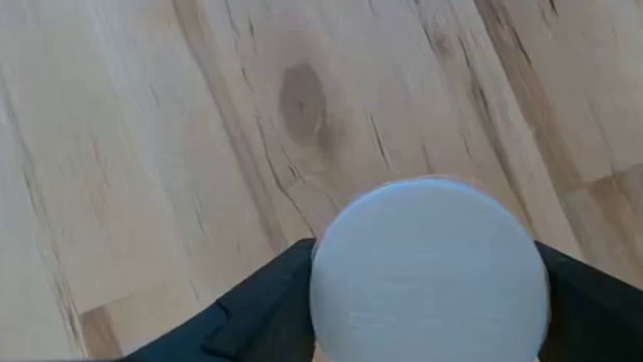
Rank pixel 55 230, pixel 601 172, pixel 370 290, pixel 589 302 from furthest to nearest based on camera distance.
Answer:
pixel 55 230
pixel 601 172
pixel 370 290
pixel 589 302

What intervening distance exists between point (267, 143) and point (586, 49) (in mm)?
111

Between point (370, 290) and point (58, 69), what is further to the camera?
point (58, 69)

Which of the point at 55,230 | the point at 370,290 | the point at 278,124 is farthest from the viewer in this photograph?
the point at 55,230

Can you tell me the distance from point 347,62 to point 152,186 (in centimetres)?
8.7

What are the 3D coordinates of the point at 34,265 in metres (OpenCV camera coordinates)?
(-0.111, 0.033, 0.203)

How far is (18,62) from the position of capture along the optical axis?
210 millimetres

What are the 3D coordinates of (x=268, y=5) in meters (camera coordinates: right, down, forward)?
(-0.018, -0.064, 0.177)

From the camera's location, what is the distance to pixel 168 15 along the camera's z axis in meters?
0.19

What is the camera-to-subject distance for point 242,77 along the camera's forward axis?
17.9cm

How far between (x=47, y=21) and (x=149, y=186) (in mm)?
82

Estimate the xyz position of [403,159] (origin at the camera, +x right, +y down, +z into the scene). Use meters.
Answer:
(0.028, -0.007, 0.159)

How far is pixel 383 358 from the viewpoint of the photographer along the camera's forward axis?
90 mm

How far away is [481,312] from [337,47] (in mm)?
111

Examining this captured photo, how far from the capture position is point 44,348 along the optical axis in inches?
7.89

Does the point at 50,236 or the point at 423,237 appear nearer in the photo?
the point at 423,237

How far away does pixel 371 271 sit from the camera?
92mm

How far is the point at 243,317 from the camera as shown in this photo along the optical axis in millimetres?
72

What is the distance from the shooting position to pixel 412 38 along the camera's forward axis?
0.16 meters

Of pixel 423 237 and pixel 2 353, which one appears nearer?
pixel 423 237

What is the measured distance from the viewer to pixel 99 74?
198 mm

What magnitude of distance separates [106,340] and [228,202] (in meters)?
0.07

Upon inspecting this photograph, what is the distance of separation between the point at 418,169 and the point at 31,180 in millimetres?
154
